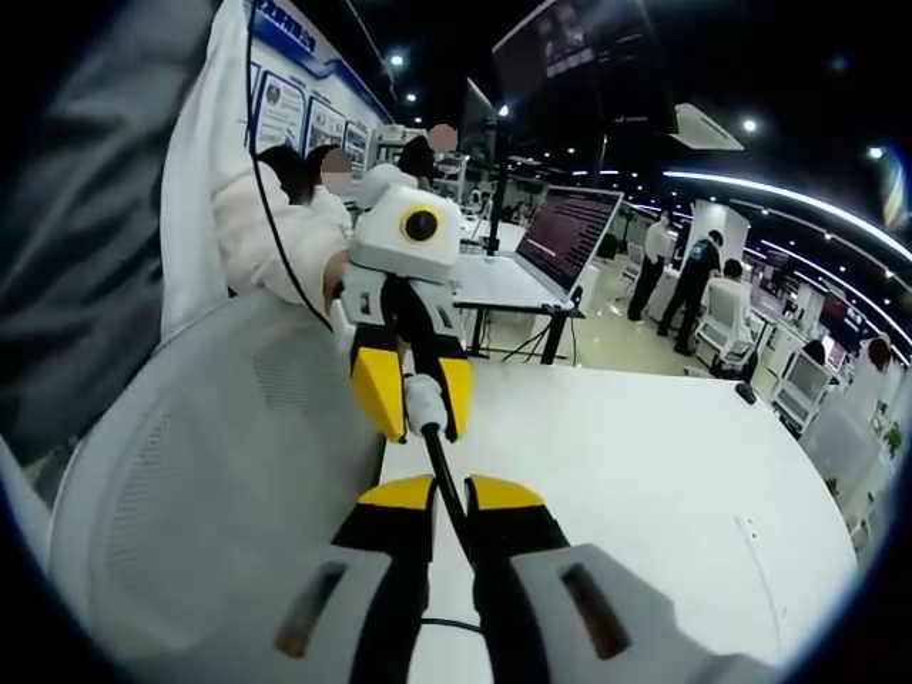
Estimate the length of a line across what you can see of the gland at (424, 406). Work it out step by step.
Actual size ≈ 1.9 cm
Endpoints: (406, 406), (443, 406)
Size in pixels = 443 − 406 = 37 px
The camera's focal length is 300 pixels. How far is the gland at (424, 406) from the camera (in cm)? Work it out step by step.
Distance from the camera = focal length × actual size / size in pixels = 300 × 1.9 / 37 = 15.4 cm
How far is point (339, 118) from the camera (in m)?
2.279
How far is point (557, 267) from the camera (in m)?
0.591
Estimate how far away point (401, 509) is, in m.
0.081
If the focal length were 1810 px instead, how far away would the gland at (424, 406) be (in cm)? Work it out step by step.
Distance from the camera = focal length × actual size / size in pixels = 1810 × 1.9 / 37 = 92.9 cm
